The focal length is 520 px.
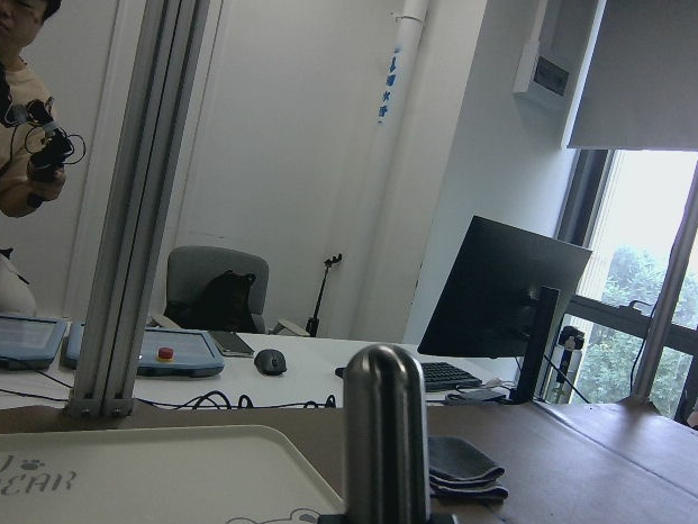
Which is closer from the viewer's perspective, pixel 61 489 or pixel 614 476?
pixel 61 489

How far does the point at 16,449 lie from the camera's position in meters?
0.51

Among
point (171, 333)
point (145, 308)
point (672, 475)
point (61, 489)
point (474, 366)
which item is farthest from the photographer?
point (474, 366)

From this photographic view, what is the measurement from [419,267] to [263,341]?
3.993ft

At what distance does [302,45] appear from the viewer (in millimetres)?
2687

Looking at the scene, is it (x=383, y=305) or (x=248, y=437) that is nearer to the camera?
(x=248, y=437)

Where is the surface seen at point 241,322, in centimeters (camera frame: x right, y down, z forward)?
(-43.2, 24.1, 209.5)

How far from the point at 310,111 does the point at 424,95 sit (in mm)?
609

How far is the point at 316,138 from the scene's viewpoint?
284.0 cm

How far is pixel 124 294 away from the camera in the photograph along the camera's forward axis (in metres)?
0.59

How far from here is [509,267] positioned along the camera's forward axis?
1177 mm

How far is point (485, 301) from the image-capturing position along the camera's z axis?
1167 mm

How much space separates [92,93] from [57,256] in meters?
0.73

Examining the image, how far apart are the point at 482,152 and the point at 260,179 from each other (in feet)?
3.71

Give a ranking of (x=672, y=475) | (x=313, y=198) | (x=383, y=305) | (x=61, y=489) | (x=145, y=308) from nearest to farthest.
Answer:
(x=61, y=489)
(x=145, y=308)
(x=672, y=475)
(x=383, y=305)
(x=313, y=198)

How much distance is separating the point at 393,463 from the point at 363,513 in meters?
0.01

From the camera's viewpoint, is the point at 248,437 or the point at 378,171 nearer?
the point at 248,437

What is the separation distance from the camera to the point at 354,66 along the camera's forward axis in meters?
2.86

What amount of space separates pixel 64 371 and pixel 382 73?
94.75 inches

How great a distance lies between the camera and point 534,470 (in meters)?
0.74

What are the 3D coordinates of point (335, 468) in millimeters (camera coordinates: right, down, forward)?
(-16, 244, 617)

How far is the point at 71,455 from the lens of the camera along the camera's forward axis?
20.34 inches

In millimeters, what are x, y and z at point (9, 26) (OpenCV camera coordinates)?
(-850, -590, 1305)
